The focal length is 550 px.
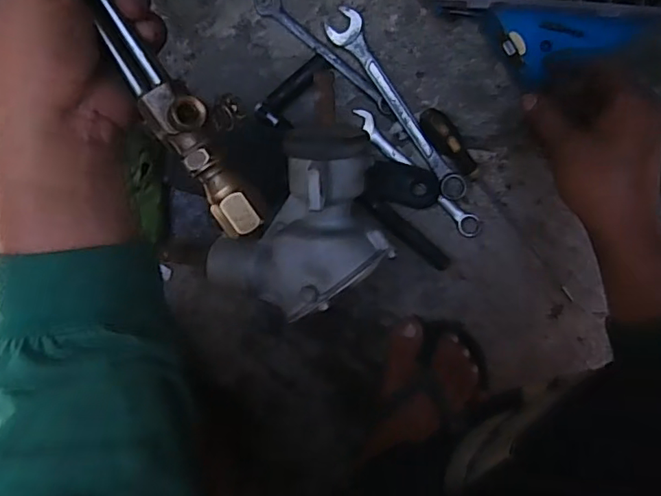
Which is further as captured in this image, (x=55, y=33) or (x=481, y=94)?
(x=481, y=94)

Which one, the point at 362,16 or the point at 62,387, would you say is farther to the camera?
the point at 362,16

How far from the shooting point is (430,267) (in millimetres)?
545

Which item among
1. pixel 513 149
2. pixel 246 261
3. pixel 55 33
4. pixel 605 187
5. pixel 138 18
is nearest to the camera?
pixel 55 33

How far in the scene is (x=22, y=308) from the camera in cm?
27.9

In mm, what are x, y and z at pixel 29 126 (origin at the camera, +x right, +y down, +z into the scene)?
(-143, -59, 270)

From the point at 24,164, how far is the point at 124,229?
0.182 feet

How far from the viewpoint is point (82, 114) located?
280mm

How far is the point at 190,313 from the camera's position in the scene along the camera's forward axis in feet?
1.811

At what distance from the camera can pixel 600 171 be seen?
34.7 cm

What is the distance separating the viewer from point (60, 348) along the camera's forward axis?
10.92 inches

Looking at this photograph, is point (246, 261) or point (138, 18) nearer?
point (138, 18)

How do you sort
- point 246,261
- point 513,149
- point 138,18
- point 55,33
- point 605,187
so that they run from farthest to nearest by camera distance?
point 513,149
point 246,261
point 605,187
point 138,18
point 55,33

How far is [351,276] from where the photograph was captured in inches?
16.12

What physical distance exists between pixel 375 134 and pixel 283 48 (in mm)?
119

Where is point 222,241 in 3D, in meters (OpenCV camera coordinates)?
(-0.091, -0.007, 0.478)

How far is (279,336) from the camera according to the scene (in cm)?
55.7

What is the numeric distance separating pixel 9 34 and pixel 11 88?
2.5 cm

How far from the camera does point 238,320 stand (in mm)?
555

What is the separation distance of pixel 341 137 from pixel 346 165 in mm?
21

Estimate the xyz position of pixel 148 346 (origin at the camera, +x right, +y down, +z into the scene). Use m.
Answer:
(-0.092, 0.049, 0.295)

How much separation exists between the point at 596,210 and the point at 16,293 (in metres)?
0.339

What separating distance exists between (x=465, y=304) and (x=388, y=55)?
0.256 m
